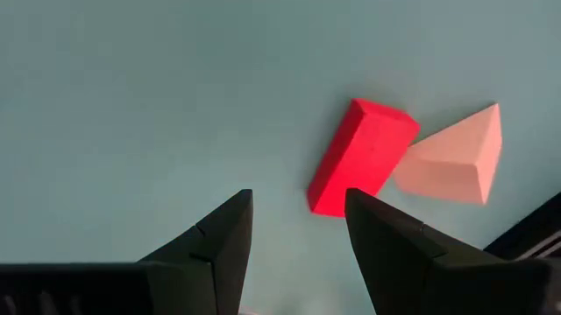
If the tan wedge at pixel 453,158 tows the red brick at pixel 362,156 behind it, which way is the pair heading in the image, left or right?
right
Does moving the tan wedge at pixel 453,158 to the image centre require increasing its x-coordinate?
no
